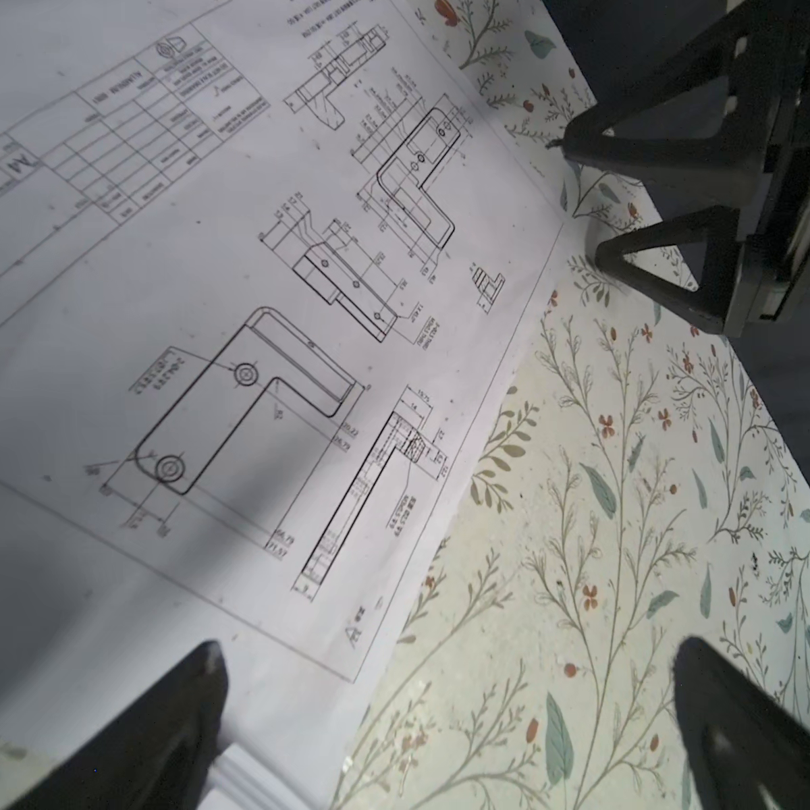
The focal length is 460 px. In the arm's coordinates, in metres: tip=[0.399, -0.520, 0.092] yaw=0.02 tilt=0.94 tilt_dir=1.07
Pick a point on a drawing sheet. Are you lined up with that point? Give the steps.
Drawing sheet: pixel (181, 237)
Where the gripper would land if it went straight down: (326, 631)
Error right in the picture ~ -0.059 m
Error up in the picture ~ 0.113 m
Picture right, in the arm's axes = (cos(yaw), sin(yaw)) = (cos(0.02), sin(0.02)) = (1.000, 0.020)
Picture up, in the arm's axes = (-sin(yaw), cos(yaw)) = (-0.020, 1.000)
Move = error right * picture right + error up * picture up = -0.059 * (1.000, 0.020) + 0.113 * (-0.020, 1.000) = (-0.061, 0.112) m
Target = tip + move = (0.399, -0.520) + (-0.061, 0.112) = (0.338, -0.408) m
Length of the move = sqrt((-0.061)**2 + 0.112**2) = 0.128 m
Lined up (within 0.02 m)? 0.128 >= 0.02, so no
